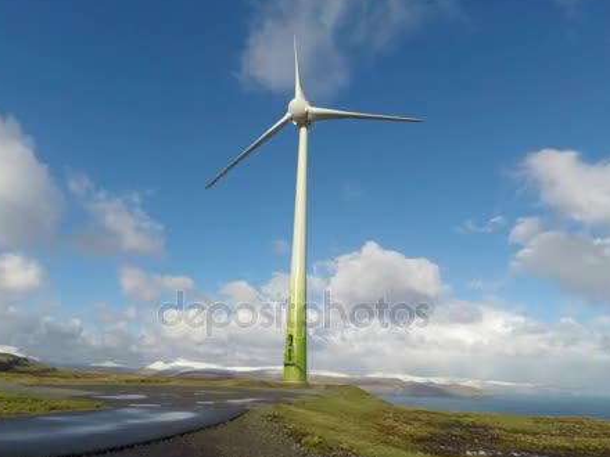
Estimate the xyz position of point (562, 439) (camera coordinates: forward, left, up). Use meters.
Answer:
(32.74, -17.91, -14.84)

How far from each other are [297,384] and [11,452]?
52.7m

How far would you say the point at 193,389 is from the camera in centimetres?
5115

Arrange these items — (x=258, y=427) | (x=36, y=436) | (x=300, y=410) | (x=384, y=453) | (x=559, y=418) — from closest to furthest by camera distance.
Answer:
(x=36, y=436) → (x=384, y=453) → (x=258, y=427) → (x=300, y=410) → (x=559, y=418)

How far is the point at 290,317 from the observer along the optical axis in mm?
68283

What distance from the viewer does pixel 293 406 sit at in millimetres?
34493

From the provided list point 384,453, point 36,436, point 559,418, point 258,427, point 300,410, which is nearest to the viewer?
point 36,436

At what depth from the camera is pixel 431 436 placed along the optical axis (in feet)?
98.9

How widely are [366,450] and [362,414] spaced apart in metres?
19.0

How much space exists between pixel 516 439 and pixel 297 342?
38598 mm

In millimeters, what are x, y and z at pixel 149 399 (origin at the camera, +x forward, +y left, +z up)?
(37387, 12739, -14050)

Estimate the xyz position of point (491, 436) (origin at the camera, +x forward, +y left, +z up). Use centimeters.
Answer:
(3259, -1297, -1463)

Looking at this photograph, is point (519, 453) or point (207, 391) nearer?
point (519, 453)

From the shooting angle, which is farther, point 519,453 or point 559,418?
point 559,418

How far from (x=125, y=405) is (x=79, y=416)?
25.8 ft

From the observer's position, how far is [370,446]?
860 inches

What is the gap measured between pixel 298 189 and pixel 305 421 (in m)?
49.8

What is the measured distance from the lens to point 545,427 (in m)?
39.6

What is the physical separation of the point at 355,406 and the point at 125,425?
89.2ft

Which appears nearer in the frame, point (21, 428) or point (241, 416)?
point (21, 428)

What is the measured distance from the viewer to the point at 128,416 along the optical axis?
2542cm

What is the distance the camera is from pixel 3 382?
1974 inches

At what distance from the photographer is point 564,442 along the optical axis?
103ft
